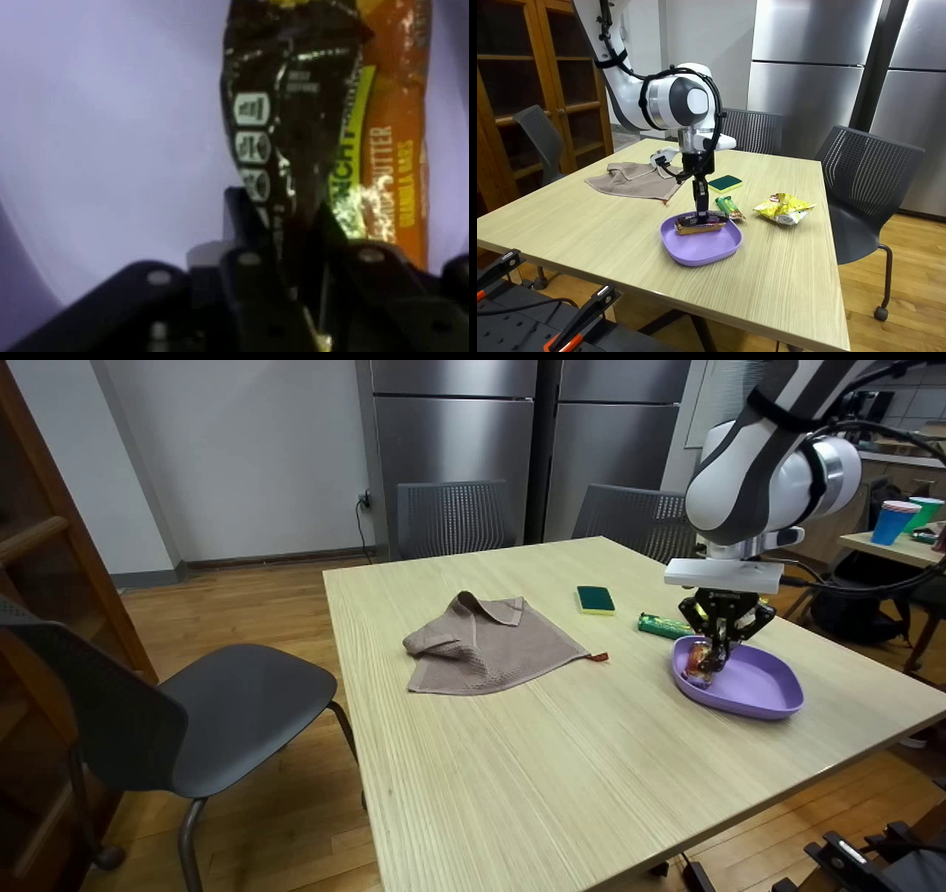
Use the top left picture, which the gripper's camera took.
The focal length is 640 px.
est. distance the orange-wrapped granola bar at pixel (396, 97) to the purple plastic plate at pixel (81, 115): 0.099 meters
further back: the dark-brown wrapped bar at pixel (295, 85) or the point at (269, 347): the dark-brown wrapped bar at pixel (295, 85)
the point at (258, 213) distance to camera: 0.148 meters
the purple plastic plate at pixel (81, 115) distance from viewpoint: 0.209 meters
excess range of the point at (195, 143) relative to the orange-wrapped granola bar at pixel (396, 97): 0.035 meters
depth to the point at (175, 18): 0.193 meters
distance from camera to the point at (156, 45): 0.197 meters
the point at (204, 81) camera distance: 0.200 meters
